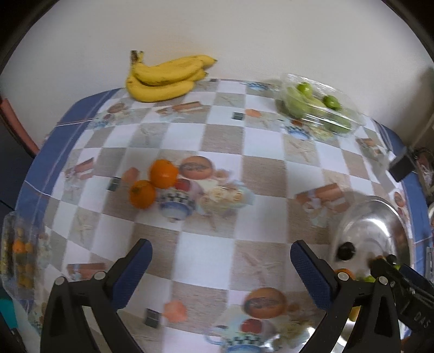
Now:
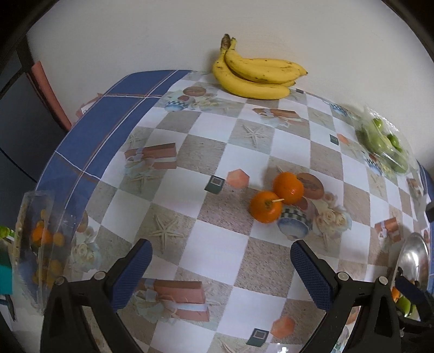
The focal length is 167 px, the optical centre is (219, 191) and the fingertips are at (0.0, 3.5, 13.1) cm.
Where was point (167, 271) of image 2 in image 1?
[85, 257]
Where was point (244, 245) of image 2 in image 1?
[131, 230]
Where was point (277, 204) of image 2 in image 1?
[144, 189]
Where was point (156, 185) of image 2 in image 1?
[80, 193]
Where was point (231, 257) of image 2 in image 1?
[121, 240]
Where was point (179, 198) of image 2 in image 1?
[91, 199]
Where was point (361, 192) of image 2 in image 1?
[272, 162]
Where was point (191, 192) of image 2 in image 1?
[98, 193]
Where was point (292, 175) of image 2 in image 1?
[164, 161]
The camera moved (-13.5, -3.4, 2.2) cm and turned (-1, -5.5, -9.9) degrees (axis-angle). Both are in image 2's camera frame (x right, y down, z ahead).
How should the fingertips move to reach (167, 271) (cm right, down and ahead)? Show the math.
Same point in image 1: (85, 257)
Lens distortion: too large to triangulate
Estimated depth ≈ 17.2 cm
Right of the camera ≈ -6.1 cm
Down from the camera ≈ 9.4 cm
Offset = (right, down, depth) - fingertips = (-6.1, 9.4, 17.2) - (0.0, 3.5, 13.1) = (-6.1, 5.9, 4.1) cm
Is that point where the fingertips would close? no
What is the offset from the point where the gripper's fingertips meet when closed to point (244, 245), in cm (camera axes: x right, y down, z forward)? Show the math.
Same point in image 1: (131, 230)
Lens distortion: too large to triangulate
Estimated depth ≈ 18.6 cm
Right of the camera ≈ 2.9 cm
Down from the camera ≈ 6.4 cm
Offset = (right, down, depth) - fingertips = (2.9, 6.4, 18.6) - (0.0, 3.5, 13.1) = (2.9, 2.9, 5.5) cm
Is that point where the fingertips would close? no
